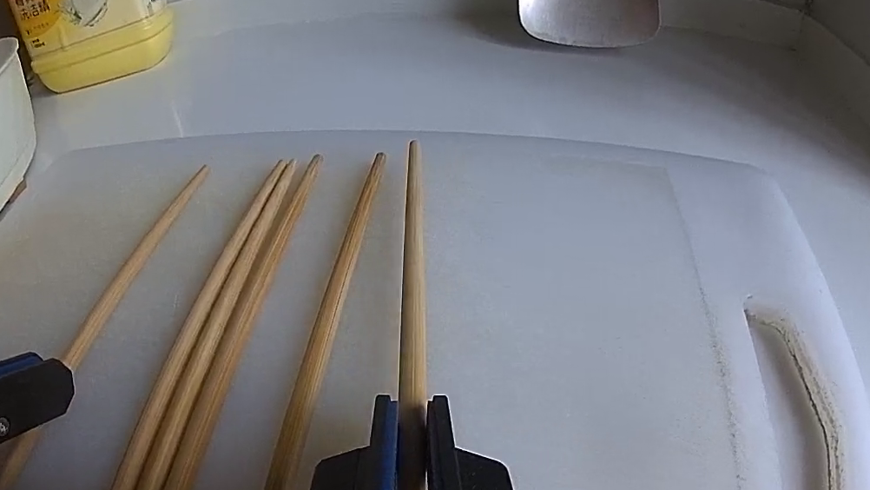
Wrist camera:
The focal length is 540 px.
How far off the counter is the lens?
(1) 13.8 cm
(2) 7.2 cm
(1) 13.8 cm
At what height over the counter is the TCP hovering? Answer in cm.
1.8 cm
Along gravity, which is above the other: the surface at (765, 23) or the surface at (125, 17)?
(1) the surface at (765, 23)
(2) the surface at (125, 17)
(2) the surface at (125, 17)
